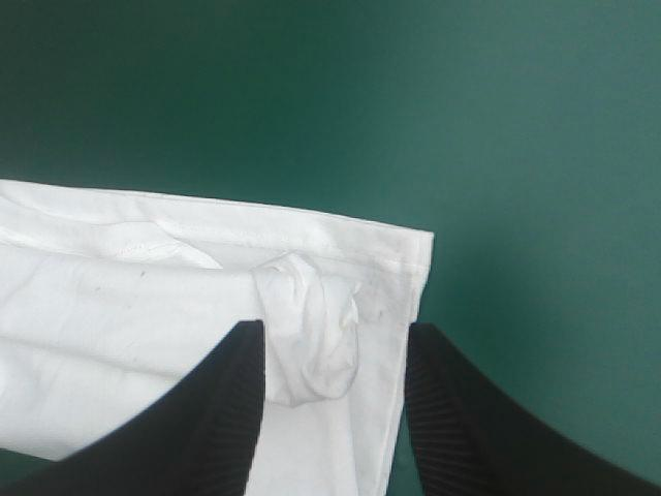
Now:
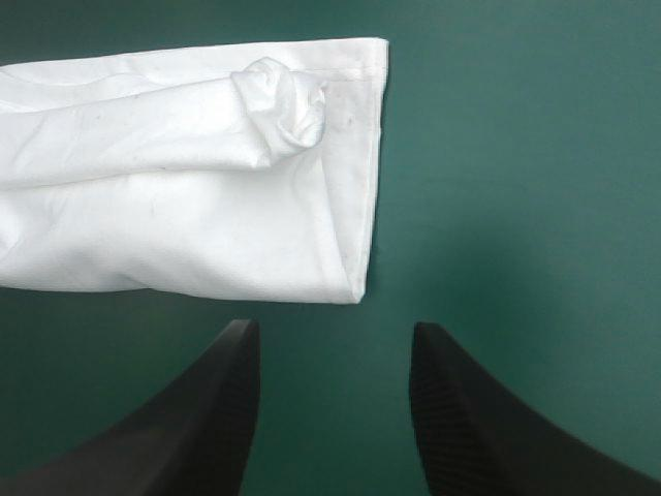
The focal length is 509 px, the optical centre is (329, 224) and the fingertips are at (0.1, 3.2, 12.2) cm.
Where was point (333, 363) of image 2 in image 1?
out of view
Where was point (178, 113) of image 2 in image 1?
[188, 311]
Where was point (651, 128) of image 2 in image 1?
out of view
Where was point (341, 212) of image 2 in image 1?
[362, 416]
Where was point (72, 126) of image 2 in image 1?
[69, 288]
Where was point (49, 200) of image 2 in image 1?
[38, 363]
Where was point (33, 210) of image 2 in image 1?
[20, 364]
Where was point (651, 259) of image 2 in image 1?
out of view
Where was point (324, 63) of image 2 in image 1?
[359, 247]
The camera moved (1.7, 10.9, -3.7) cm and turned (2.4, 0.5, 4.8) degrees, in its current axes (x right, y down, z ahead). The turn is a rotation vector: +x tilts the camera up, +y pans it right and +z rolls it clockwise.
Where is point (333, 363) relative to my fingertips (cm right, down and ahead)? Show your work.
Same point in image 1: out of view, so can't triangulate
Estimated depth ≈ 27.6 cm
Right of the camera = (x - centre x) × depth / focal length = (333 - 329) × 27.6 / 509 = 0.2 cm
Down from the camera = (y - centre y) × depth / focal length = (363 - 224) × 27.6 / 509 = 7.5 cm
Offset = (right, down, depth) - fingertips = (0.2, 7.5, 27.6) - (0.1, 3.2, 12.2) = (0.1, 4.3, 15.4) cm
If I closed now, would that point be between the fingertips? no
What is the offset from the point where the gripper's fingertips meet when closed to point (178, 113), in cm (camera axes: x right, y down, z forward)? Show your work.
Same point in image 1: (188, 311)
Lens distortion: small
Without the rotation = (188, 311) rotated by (-2.4, -0.5, -4.8) degrees = (191, 345)
Parallax in y = 345 - 113 = 232 px
Pixels from centre = 345 - 224 = 121 px
Depth = (focal length × move down - pixels from centre × move ahead) / parallax = (509 × 10.9 - 121 × (-3.7)) / 232 = (5548.1 - (-447.7)) / 232 = 5995.8 / 232 = 25.8 cm
Right of the camera = (x - centre x) × depth / focal length = (178 - 329) × 25.8 / 509 = -7.7 cm
Down from the camera = (y - centre y) × depth / focal length = (113 - 224) × 25.8 / 509 = -5.6 cm
Offset = (right, down, depth) - fingertips = (-7.7, -5.6, 25.8) - (0.1, 3.2, 12.2) = (-7.8, -8.8, 13.6) cm
If I closed now, would that point be between the fingertips? no
